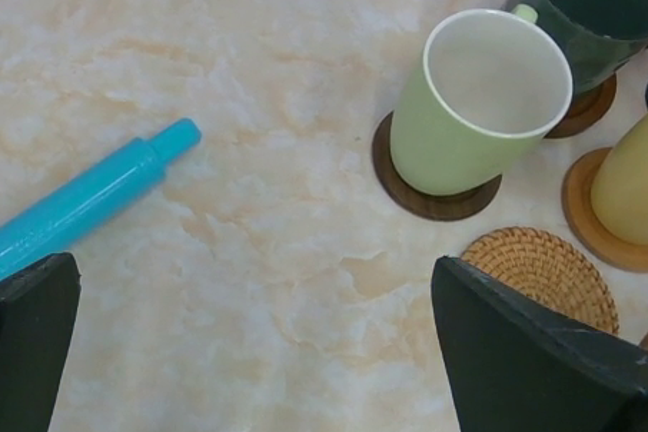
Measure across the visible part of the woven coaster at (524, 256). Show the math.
Real size ≈ 9.1 cm
Opposite edges: (481, 236), (612, 302)
Size in the image = √((612 − 481)² + (302 − 236)²) = 147 px
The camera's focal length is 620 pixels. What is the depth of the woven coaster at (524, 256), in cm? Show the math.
Distance = focal length × real size / size in the image = 620 × 9.1 / 147 = 38.4 cm
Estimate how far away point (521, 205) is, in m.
0.416
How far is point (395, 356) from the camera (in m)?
0.371
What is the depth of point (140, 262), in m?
0.383
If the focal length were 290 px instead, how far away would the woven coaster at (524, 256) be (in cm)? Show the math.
Distance = focal length × real size / size in the image = 290 × 9.1 / 147 = 18.0 cm
